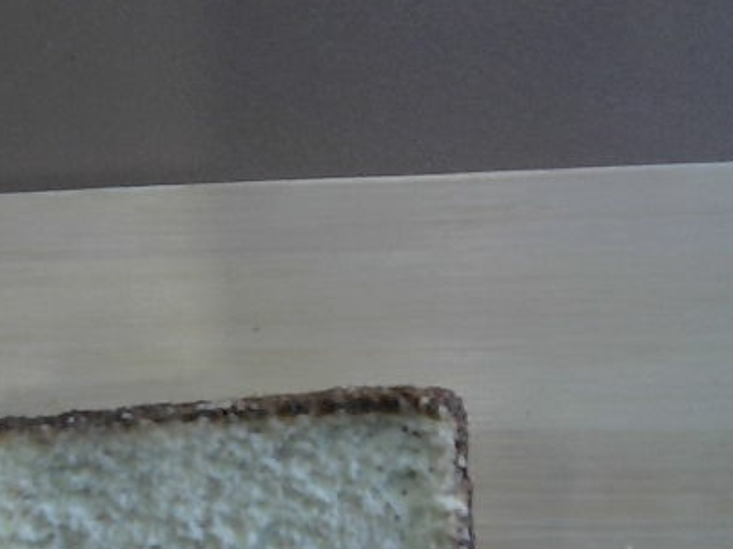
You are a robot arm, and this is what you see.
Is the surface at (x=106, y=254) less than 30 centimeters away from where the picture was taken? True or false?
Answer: true
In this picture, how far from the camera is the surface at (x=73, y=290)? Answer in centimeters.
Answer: 18.6 centimeters
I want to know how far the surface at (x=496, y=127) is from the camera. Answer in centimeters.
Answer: 19.3 centimeters
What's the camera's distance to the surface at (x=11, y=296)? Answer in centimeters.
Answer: 18.7 centimeters
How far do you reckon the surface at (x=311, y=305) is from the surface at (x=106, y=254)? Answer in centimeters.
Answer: 4.7 centimeters
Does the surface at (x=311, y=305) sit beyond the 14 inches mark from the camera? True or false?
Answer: false
